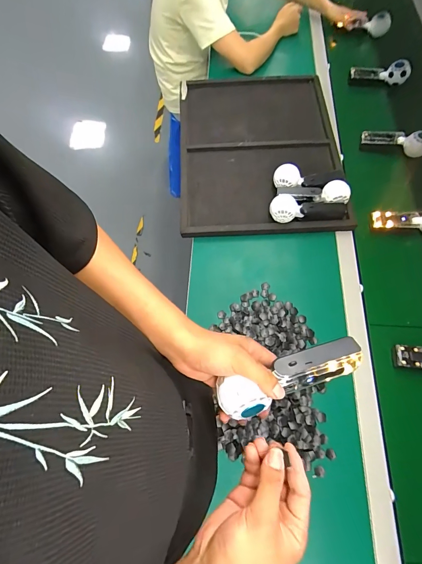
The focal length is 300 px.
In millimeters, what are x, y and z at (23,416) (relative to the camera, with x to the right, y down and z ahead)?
(-93, 67, 151)

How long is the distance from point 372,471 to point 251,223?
545 mm

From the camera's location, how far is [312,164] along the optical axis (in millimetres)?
790

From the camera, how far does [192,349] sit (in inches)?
12.97

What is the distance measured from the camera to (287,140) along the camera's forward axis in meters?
0.80

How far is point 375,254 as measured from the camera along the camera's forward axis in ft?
2.85

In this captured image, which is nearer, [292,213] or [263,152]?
[292,213]

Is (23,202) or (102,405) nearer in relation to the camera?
(102,405)

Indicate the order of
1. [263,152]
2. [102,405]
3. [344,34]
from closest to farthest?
[102,405] → [263,152] → [344,34]

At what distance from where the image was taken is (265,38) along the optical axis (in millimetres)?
923

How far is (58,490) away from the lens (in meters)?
0.17

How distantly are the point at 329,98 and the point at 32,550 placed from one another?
1.07m

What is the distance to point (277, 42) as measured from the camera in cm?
94.5

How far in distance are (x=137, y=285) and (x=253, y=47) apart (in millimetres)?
942

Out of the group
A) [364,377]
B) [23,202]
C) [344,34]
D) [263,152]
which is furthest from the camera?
[344,34]

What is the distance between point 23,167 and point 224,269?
19.47 inches

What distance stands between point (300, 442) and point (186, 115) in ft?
2.75

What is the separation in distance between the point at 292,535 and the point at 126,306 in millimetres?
262

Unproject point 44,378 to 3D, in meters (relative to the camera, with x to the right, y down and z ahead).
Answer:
(-0.091, 0.053, 0.166)

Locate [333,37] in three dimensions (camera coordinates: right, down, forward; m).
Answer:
(0.396, -0.792, 0.984)

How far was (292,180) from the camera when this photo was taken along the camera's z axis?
730 millimetres

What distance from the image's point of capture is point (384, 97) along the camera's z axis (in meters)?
0.91
